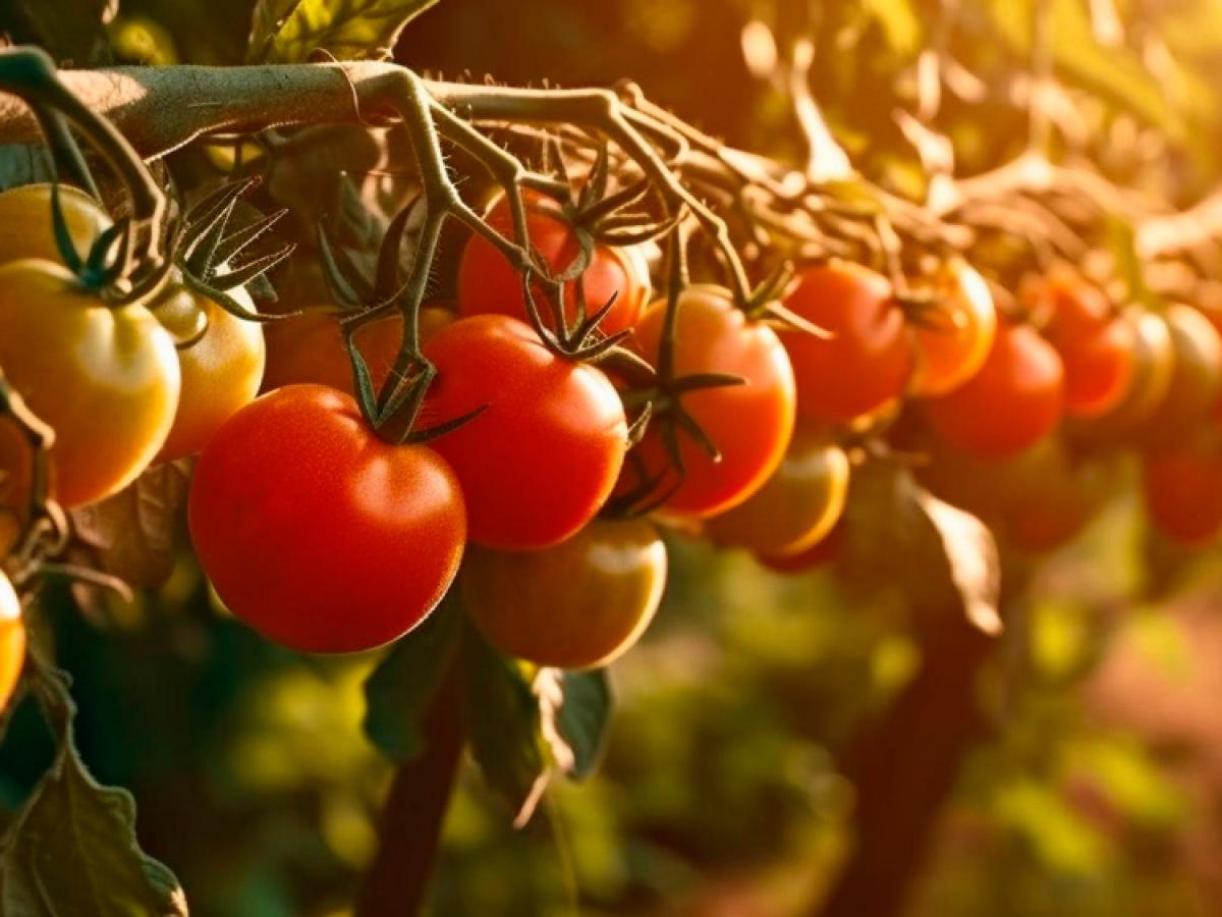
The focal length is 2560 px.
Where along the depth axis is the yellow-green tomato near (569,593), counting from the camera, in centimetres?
61.3 centimetres

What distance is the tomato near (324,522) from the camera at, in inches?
20.4 inches

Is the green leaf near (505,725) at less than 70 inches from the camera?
yes

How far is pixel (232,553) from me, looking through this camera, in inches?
20.5 inches

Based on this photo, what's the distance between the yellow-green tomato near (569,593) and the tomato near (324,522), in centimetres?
10.8 centimetres

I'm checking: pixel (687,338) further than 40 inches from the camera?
no

